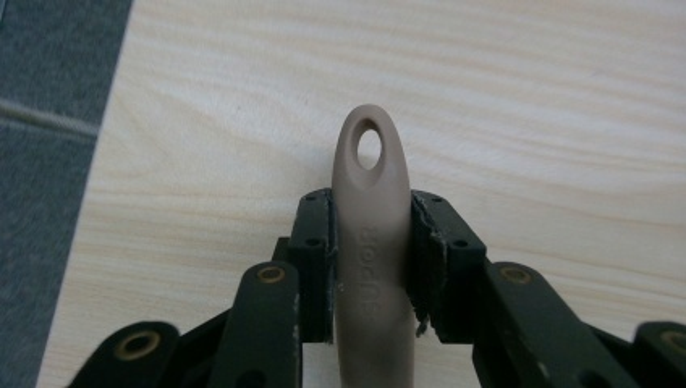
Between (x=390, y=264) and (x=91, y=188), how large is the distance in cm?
11.3

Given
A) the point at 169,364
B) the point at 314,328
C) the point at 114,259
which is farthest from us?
the point at 114,259

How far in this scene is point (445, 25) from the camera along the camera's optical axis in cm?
13.9

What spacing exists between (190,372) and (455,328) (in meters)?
0.054

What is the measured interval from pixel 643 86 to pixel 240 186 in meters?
0.167

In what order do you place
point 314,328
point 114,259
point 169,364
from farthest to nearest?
point 114,259 → point 314,328 → point 169,364

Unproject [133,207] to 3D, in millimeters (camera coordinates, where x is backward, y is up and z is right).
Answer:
(-129, -5, -77)

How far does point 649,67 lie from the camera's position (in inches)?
5.66

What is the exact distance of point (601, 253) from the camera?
139 mm

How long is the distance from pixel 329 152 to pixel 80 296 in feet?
0.346

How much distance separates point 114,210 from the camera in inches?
5.05

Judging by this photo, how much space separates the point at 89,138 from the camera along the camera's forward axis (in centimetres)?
76.3

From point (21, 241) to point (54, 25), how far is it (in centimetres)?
47.5

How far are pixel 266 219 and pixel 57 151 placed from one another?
34.04 inches

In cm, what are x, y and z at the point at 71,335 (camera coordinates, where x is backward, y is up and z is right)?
(-12.7, -5.1, -9.9)

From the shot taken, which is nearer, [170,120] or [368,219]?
[368,219]

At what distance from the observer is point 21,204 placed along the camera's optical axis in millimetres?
744

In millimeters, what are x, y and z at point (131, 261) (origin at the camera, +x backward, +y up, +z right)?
(-128, -25, -78)

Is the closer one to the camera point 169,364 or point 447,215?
point 169,364

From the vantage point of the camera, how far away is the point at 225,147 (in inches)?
5.18

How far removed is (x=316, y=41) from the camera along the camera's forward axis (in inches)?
5.32

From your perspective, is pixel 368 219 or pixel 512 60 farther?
pixel 512 60

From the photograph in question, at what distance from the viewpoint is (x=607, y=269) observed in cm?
13.9
